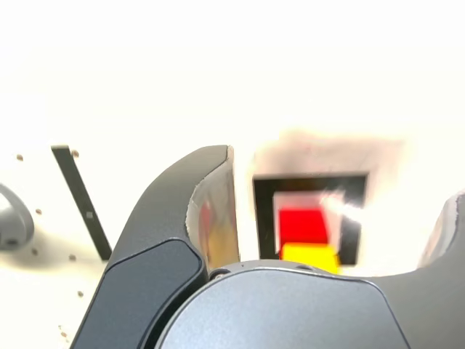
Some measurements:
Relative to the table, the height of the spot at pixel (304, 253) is 5.0 cm.
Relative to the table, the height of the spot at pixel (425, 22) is 0.0 cm.
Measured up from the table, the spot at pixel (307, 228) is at 2.7 cm.
